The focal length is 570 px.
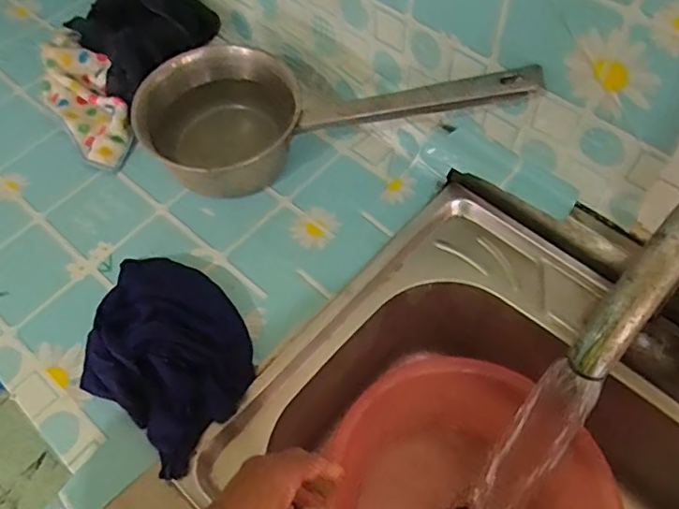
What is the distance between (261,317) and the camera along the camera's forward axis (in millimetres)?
571

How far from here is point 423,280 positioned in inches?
23.61

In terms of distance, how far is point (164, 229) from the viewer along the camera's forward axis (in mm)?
632

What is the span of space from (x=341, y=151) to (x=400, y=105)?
157 mm

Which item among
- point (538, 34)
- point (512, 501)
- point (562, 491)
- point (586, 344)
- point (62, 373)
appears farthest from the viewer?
point (562, 491)

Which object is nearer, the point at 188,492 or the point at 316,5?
the point at 188,492

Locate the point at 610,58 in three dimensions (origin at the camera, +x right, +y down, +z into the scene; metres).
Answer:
(0.213, -0.154, 0.448)

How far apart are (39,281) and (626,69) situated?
0.60 meters

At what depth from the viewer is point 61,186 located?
0.66 m

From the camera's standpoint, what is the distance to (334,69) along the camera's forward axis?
0.70 meters

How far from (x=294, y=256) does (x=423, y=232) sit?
142 millimetres

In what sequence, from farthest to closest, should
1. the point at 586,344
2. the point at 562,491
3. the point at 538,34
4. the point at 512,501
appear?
the point at 562,491
the point at 538,34
the point at 512,501
the point at 586,344

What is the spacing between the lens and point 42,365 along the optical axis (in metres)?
0.57

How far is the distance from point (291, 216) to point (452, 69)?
23.0 centimetres

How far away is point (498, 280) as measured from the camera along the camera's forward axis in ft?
1.94

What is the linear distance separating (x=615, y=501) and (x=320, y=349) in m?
0.32

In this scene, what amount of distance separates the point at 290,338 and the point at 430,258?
6.80 inches

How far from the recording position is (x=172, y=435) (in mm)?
498

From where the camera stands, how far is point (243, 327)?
1.773 ft

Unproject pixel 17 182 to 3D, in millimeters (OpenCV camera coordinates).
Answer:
(-381, -85, 674)

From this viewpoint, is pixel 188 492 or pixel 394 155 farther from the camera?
pixel 394 155

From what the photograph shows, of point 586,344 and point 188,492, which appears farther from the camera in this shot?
point 188,492

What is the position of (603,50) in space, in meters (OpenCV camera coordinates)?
(0.206, -0.160, 0.446)
